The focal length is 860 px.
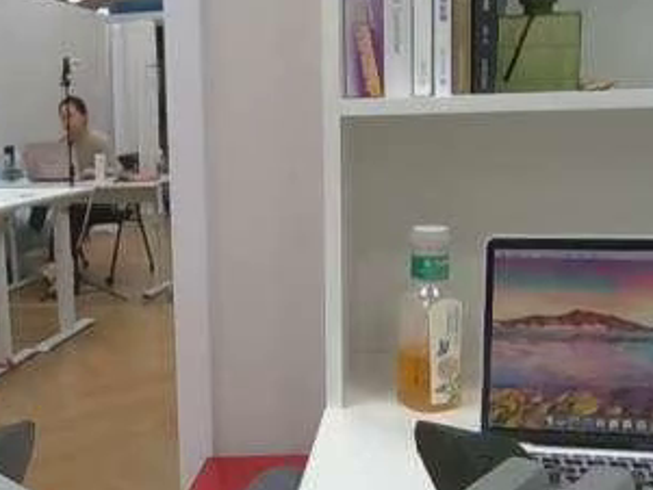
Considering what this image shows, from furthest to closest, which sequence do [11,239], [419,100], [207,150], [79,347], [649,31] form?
[11,239], [79,347], [207,150], [649,31], [419,100]

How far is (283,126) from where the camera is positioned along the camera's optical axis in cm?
117.1

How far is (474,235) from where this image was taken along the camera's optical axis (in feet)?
3.793

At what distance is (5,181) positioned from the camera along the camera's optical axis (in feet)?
15.527

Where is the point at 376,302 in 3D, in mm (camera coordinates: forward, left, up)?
(1187, -64, -78)

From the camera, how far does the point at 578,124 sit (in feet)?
3.691

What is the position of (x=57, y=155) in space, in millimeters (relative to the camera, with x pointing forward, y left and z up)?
(4738, 1541, 521)

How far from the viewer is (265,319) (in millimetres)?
1215

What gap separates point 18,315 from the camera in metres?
4.442

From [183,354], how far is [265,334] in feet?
0.403

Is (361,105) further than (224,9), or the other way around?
(224,9)

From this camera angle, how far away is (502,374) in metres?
0.840

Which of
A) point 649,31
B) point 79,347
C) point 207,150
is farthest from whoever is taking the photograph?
point 79,347

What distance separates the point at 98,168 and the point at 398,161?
12.451 feet

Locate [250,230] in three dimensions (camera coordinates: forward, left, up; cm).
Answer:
(119.9, 10.8, 2.0)

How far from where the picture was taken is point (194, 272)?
120.5cm

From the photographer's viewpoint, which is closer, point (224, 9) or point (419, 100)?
point (419, 100)

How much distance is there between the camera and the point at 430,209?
1161 millimetres

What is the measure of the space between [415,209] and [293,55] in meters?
0.262

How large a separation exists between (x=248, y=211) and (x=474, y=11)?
417mm

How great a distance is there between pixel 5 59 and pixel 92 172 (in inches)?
34.83

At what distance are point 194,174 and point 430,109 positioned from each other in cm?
40.7
